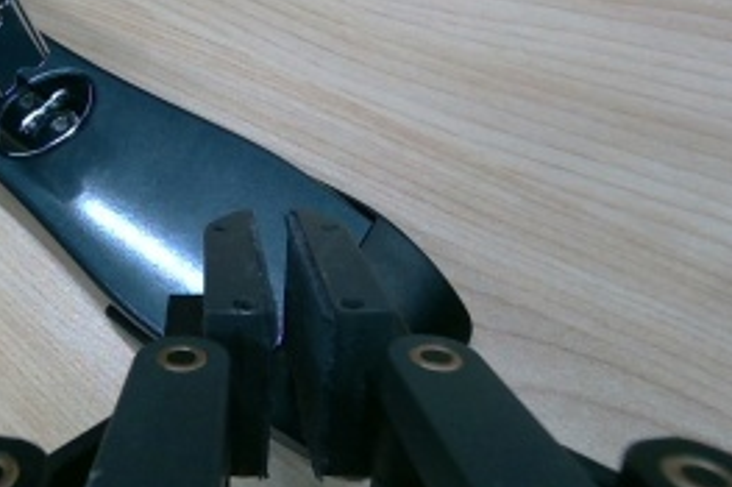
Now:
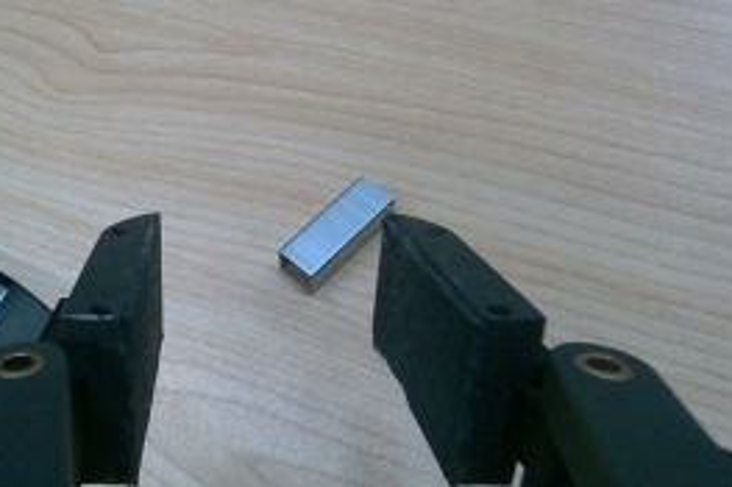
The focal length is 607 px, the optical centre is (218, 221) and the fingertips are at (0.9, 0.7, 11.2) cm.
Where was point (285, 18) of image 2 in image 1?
out of view
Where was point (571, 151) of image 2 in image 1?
out of view
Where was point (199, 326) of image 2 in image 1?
[623, 313]
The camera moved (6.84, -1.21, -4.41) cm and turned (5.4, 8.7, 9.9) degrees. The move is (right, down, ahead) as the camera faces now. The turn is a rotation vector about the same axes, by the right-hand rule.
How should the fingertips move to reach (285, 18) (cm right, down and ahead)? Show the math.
Match in image 1: out of view, so can't triangulate
Depth by eye ≈ 23.6 cm
Right of the camera = (x − centre x) × depth ÷ focal length = (285 − 218) × 23.6 ÷ 607 = 2.6 cm
Down from the camera = (y − centre y) × depth ÷ focal length = (18 − 221) × 23.6 ÷ 607 = -7.9 cm
From the fingertips = (right, down, depth) − fingertips = (2.6, -7.9, 23.6) − (0.9, 0.7, 11.2) = (1.7, -8.6, 12.4) cm
Between the fingers? no
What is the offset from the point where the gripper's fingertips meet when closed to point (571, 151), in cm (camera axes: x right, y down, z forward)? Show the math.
Match in image 1: out of view, so can't triangulate
Depth by eye ≈ 18.1 cm
Right of the camera = (x − centre x) × depth ÷ focal length = (571 − 218) × 18.1 ÷ 607 = 10.5 cm
Down from the camera = (y − centre y) × depth ÷ focal length = (151 − 221) × 18.1 ÷ 607 = -2.1 cm
From the fingertips = (right, down, depth) − fingertips = (10.5, -2.1, 18.1) − (0.9, 0.7, 11.2) = (9.6, -2.8, 6.9) cm
Between the fingers? no
